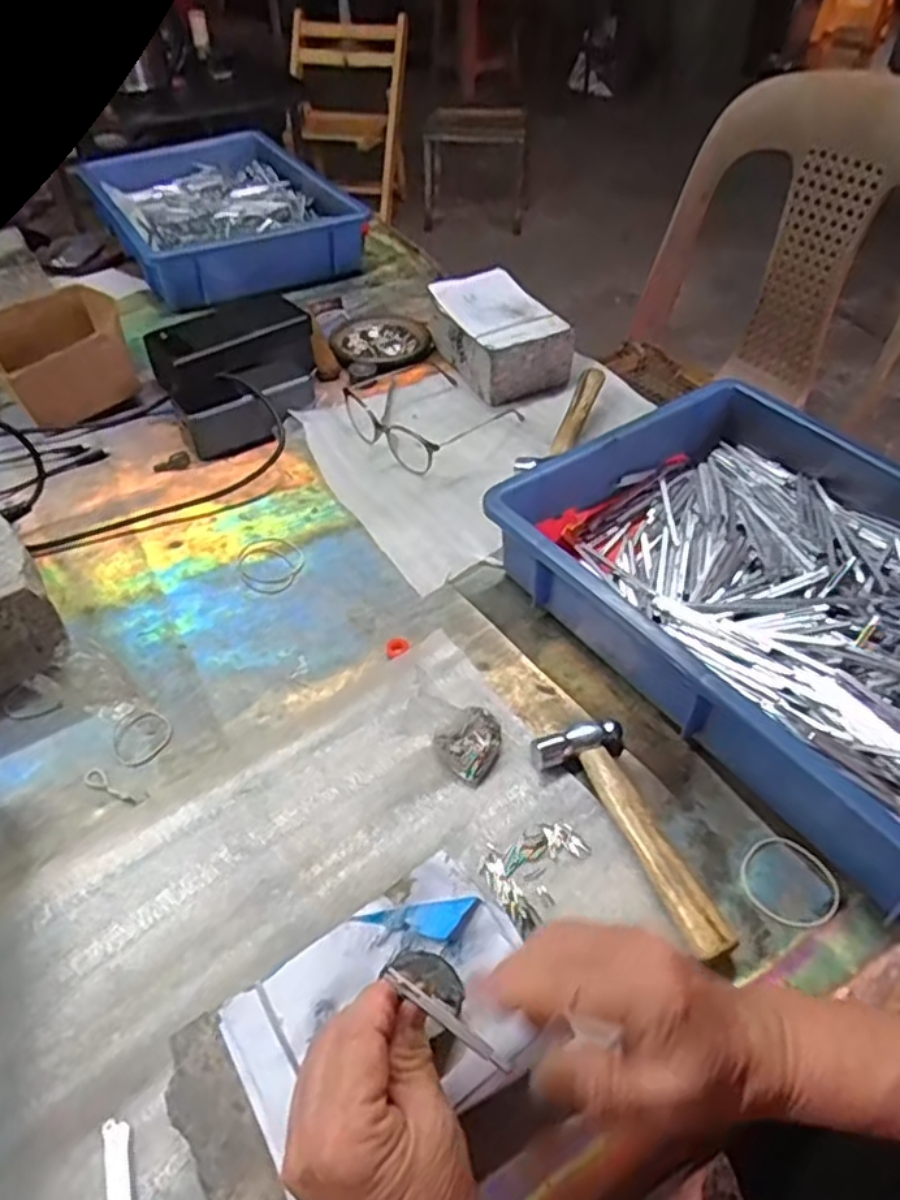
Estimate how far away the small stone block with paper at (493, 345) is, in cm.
82.7
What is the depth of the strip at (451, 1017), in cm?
29.6
